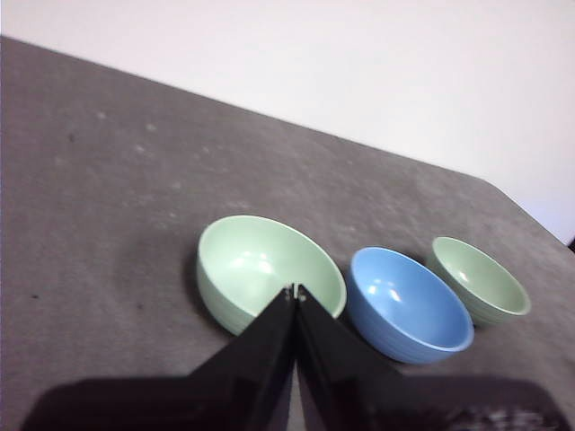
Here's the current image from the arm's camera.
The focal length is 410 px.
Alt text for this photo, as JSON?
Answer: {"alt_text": "Two pale green bowls and a blue bowl on a dark speckled surface, with a dark gripper in front"}
side-to-side offset of the blue bowl at column 411, row 304 from fingertips
Give it in m.
Answer: Right: 0.133 m
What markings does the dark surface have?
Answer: It has scattered pale specks and blotches.
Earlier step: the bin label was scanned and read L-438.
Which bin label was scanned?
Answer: The scanned bin label was L-438.
What's the depth of the blue bowl at column 411, row 304 in this frame (m)?
Answer: 0.466 m
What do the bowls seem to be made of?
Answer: They seem to be made of plastic.
